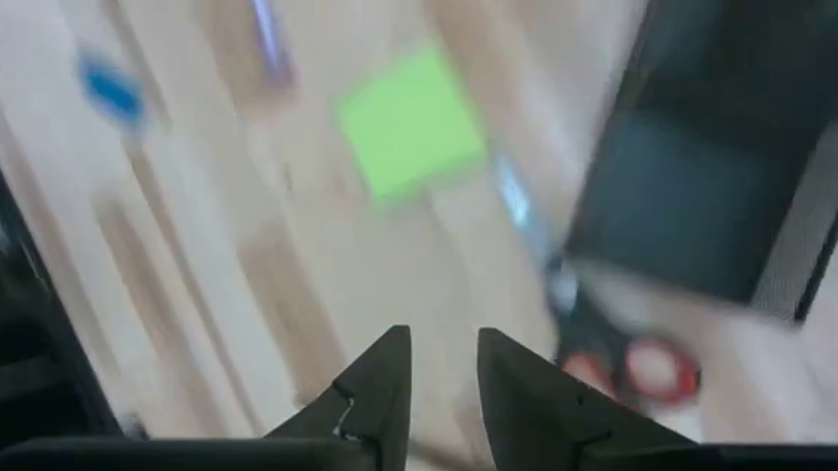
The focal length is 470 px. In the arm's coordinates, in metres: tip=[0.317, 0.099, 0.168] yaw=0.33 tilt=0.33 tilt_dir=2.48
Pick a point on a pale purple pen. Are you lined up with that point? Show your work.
Pale purple pen: at (271, 48)
Going straight down, the gripper lands at: (472, 268)
Gap right in the image ≈ -0.128 m
Gap up in the image ≈ 0.138 m
Image right, in the arm's axes = (cos(yaw), sin(yaw)) = (cos(0.33), sin(0.33)) = (0.946, 0.324)
Image up, in the arm's axes = (-sin(yaw), cos(yaw)) = (-0.324, 0.946)
Move = gap right * image right + gap up * image up = -0.128 * (0.946, 0.324) + 0.138 * (-0.324, 0.946) = (-0.166, 0.089) m
New position = tip + move = (0.317, 0.099) + (-0.166, 0.089) = (0.151, 0.188) m
Distance to move = sqrt((-0.166)^2 + 0.089^2) = 0.188 m
Lined up (within 0.02 m)? 0.188 >= 0.02, so no
